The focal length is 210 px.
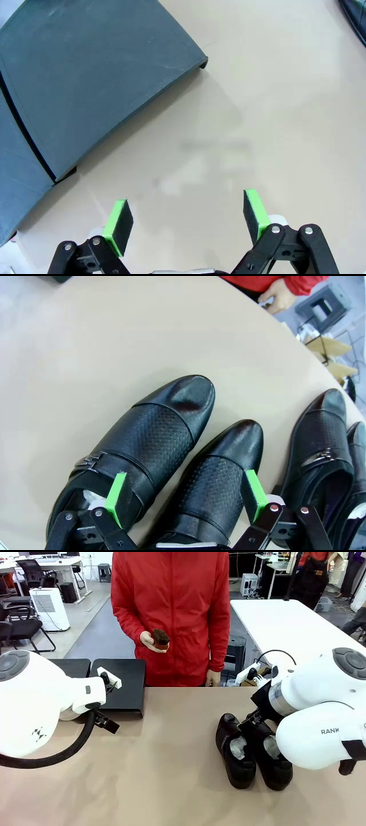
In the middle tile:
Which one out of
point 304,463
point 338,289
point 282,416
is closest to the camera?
point 304,463

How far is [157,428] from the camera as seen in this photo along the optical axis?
200mm

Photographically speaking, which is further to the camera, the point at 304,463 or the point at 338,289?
the point at 338,289

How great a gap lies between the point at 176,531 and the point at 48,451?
0.19 metres

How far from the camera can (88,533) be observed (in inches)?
3.29

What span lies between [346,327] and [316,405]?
2.12 meters

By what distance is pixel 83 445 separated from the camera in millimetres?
243

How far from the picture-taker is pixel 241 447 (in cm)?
23.4

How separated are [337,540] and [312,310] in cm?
191.8

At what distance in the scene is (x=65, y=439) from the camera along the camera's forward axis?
240mm

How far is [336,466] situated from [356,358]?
2104 millimetres

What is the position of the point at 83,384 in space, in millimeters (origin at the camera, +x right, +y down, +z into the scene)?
(-133, -44, 254)

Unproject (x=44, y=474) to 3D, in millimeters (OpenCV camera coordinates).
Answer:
(-185, 77, 228)

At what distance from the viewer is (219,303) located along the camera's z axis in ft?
1.00

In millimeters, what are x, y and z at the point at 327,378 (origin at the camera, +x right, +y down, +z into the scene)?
(275, -73, 323)

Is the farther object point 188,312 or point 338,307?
point 338,307

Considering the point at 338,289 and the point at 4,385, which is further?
the point at 338,289

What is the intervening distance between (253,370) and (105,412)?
0.720 feet

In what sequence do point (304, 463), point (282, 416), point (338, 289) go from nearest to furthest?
1. point (304, 463)
2. point (282, 416)
3. point (338, 289)

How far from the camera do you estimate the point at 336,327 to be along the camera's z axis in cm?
147.9

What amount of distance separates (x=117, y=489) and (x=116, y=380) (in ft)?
0.60

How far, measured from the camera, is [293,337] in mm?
322

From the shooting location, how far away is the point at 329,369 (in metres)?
1.11
